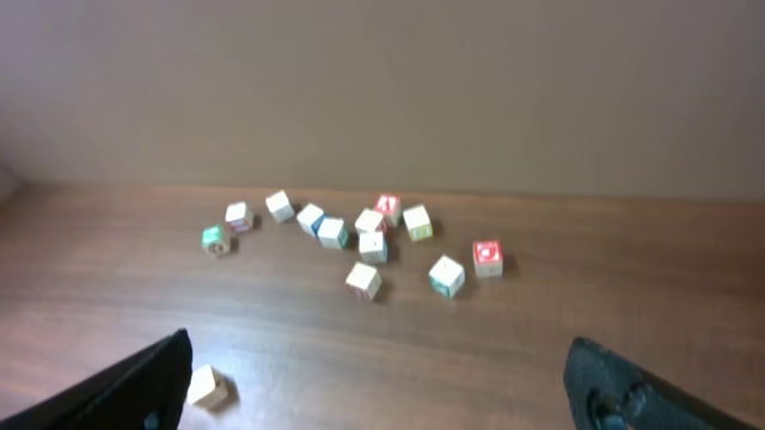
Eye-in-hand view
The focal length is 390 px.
Would a ruler show the baseball cube at (447, 272) as wider than 6 cm? Answer: No.
Please report the distance between the lens and the pale cube at (277, 201). Answer in a sentence. Answer: The pale cube at (277, 201) sits about 58.2 cm away.
